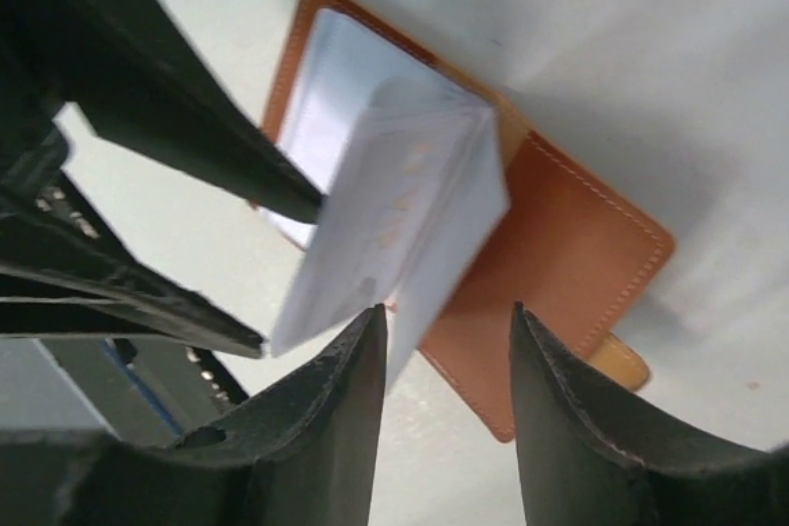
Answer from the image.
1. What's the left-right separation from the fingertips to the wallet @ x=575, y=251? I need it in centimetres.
4.4 centimetres to the right.
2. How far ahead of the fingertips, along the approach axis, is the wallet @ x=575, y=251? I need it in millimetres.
48 millimetres.
